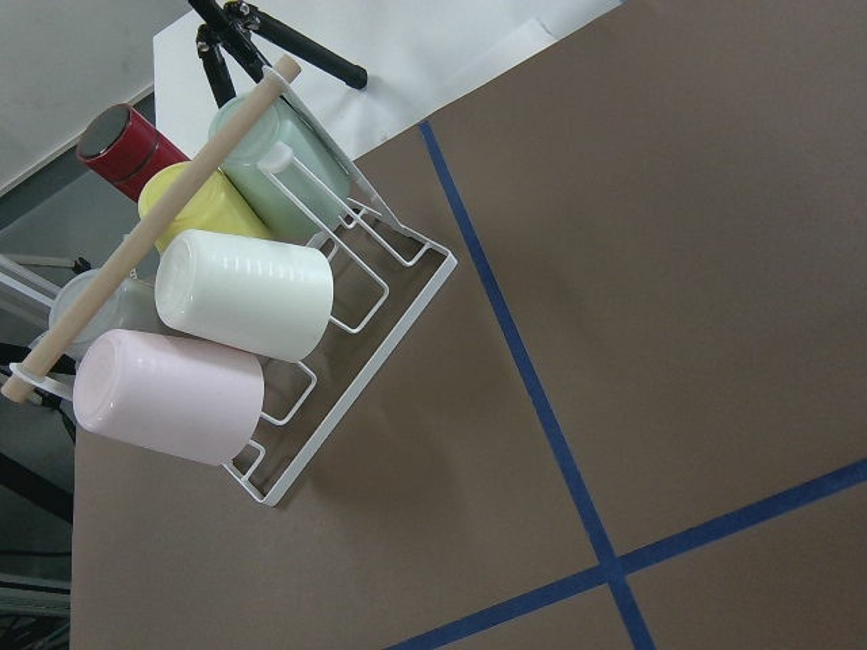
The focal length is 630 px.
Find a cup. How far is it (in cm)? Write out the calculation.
Position in the image: (258, 297)
Endpoints: (158, 276), (329, 310)
Size in pixels = sqrt((329 - 158)**2 + (310 - 276)**2) = 174 px
Real size ~ 9.9 cm
Depth = focal length * real size / size in pixels = 630 * 9.9 / 174 = 35.8 cm
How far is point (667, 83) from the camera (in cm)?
46.8
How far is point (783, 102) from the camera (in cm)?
42.2
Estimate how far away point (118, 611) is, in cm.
46.7
